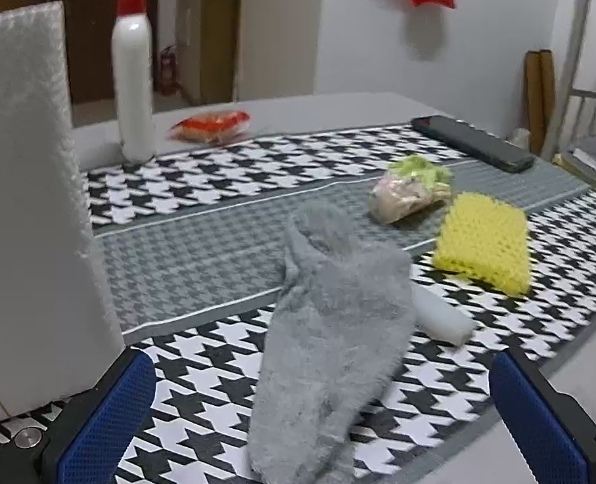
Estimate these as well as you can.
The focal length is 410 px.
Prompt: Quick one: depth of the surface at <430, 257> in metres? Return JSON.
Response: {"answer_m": 0.27}

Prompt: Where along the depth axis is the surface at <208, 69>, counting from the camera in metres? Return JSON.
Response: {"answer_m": 2.66}

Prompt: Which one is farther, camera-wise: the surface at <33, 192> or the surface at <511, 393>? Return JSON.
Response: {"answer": "surface at <33, 192>"}

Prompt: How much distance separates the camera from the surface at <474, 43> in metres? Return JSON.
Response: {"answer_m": 1.64}

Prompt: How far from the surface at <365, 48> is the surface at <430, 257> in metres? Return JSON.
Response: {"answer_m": 1.38}

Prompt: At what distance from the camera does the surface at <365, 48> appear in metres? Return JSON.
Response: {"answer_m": 1.42}

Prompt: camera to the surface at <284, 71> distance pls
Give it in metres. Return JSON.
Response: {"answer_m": 1.61}

